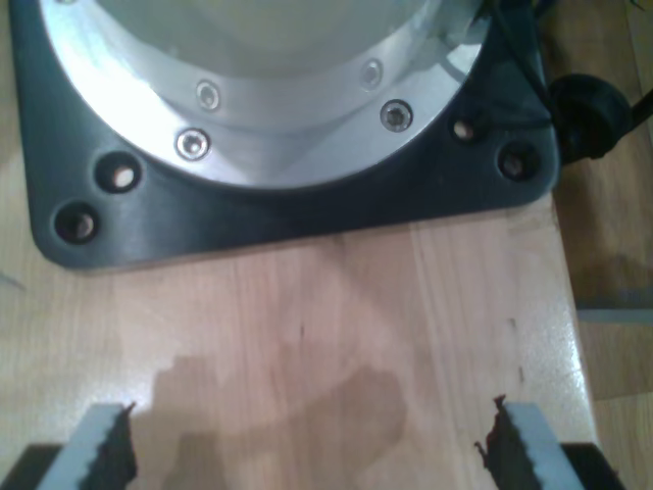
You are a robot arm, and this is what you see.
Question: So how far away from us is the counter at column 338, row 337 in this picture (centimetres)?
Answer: 17.6 centimetres from the camera.

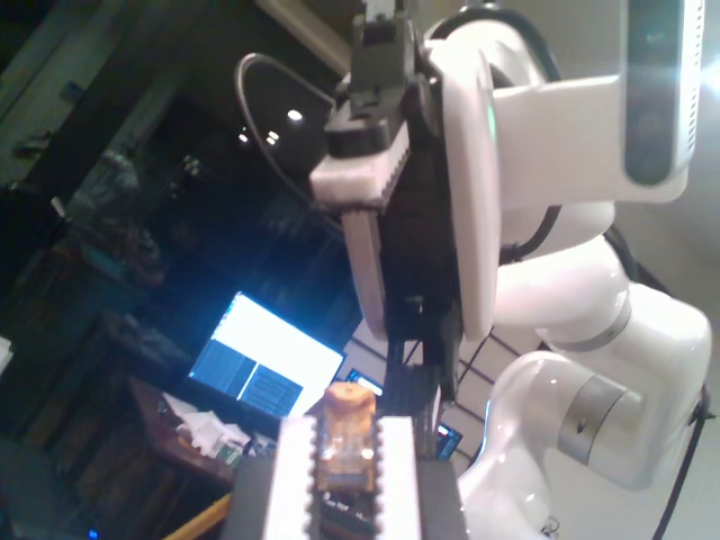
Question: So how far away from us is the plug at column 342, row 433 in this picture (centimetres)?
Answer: 12.6 centimetres from the camera.

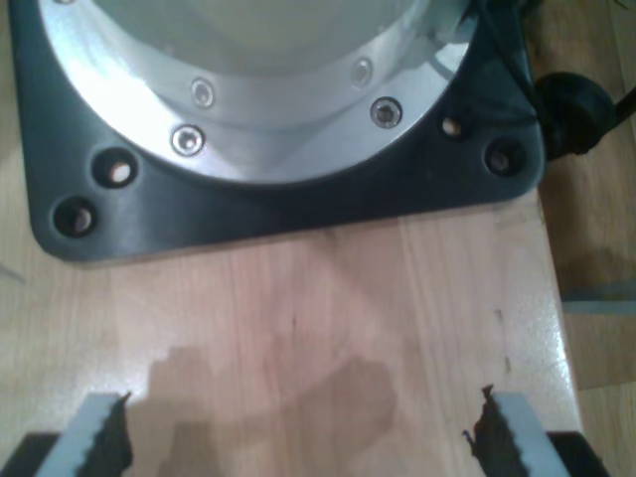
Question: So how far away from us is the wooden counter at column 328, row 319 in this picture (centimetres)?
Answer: 17.6 centimetres from the camera.

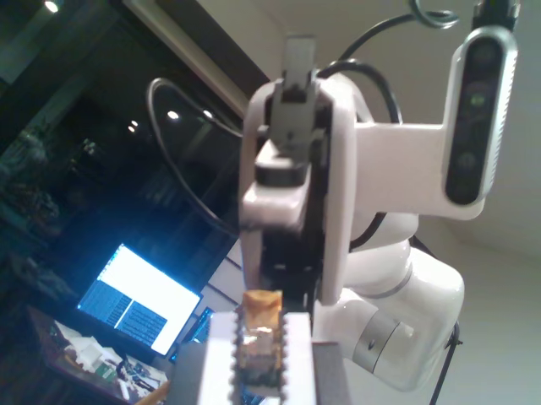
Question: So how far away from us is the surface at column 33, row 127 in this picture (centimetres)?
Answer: 283.4 centimetres from the camera.

